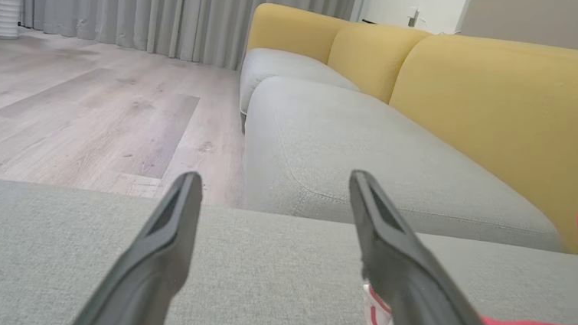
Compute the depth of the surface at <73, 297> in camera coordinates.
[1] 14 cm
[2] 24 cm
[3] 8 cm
[2]
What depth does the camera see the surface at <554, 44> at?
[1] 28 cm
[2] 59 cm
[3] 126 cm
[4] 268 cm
[3]
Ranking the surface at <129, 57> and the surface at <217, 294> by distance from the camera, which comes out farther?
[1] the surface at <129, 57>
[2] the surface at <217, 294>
[1]
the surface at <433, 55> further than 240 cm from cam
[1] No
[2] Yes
[1]
